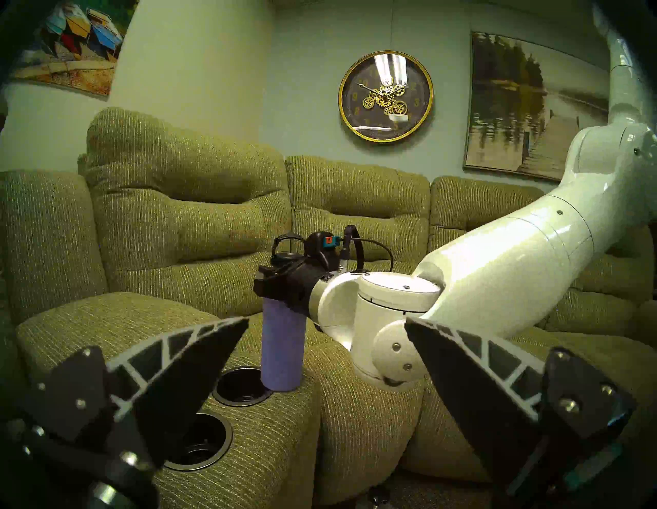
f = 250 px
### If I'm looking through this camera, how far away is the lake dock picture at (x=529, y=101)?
123.1 centimetres.

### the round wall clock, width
59.1 centimetres.

